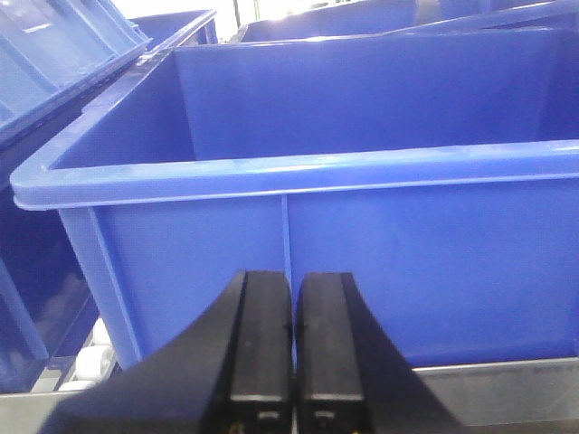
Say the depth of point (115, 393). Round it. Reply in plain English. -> Approximately 7 centimeters.
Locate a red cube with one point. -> The camera can't see the red cube from here.
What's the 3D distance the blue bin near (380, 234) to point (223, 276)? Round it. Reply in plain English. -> That's roughly 9 centimeters.
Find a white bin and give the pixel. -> I don't see the white bin anywhere in the frame.
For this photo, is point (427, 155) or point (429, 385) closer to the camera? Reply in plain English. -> Point (427, 155) is in front.
